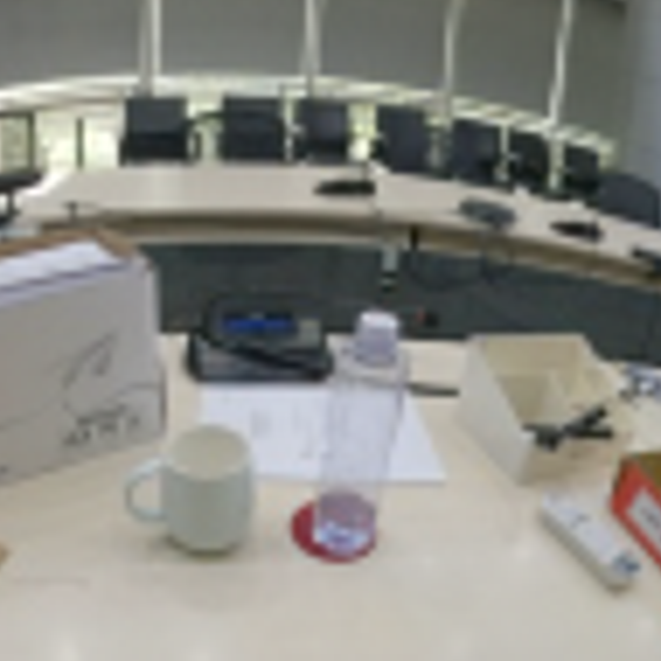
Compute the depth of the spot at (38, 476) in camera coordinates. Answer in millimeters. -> I'd say 619 millimeters.
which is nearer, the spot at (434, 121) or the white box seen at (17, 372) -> The white box seen at (17, 372) is in front.
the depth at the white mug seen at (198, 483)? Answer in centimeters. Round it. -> Looks like 50 centimeters.
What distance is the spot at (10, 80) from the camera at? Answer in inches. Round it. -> The depth is 166 inches.
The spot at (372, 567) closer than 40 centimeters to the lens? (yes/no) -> No.
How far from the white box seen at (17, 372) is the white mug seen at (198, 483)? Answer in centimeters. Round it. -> About 23 centimeters apart.
